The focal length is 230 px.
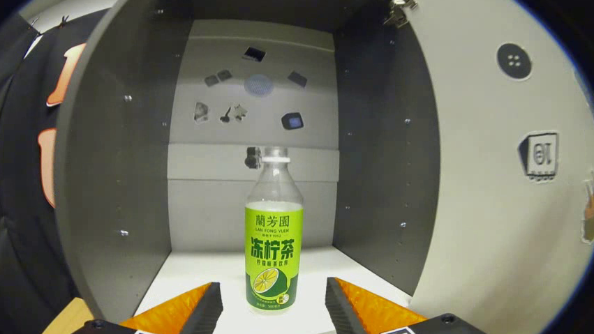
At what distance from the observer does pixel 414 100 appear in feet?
0.883

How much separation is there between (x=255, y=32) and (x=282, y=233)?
50.9 cm

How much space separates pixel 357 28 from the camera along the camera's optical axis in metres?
0.387

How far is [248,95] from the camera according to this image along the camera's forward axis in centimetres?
43.7

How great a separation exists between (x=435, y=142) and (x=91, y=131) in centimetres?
35.8

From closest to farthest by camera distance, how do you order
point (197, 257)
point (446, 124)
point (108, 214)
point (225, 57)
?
point (108, 214), point (446, 124), point (197, 257), point (225, 57)

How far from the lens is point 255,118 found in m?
0.438

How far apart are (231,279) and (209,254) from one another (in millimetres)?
121

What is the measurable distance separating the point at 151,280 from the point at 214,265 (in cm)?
12.4

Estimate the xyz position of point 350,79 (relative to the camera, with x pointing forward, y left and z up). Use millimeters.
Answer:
(431, -117, 209)

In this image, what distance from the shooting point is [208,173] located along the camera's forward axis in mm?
393

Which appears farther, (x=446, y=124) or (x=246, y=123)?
(x=246, y=123)

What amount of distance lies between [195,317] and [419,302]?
0.259 meters

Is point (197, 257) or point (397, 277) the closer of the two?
point (397, 277)

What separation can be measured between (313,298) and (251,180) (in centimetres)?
26.3

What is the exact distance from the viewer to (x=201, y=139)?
0.400 meters

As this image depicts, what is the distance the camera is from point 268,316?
7.81 inches

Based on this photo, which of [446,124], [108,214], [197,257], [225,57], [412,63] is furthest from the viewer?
[225,57]

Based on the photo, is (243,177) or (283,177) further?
(243,177)

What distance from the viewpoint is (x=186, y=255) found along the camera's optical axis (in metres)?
0.359

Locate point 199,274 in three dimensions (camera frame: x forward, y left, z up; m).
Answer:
(0.289, 0.149, -0.192)

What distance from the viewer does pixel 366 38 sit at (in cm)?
36.2

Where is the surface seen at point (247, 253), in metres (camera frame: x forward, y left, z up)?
(0.218, 0.052, -0.105)
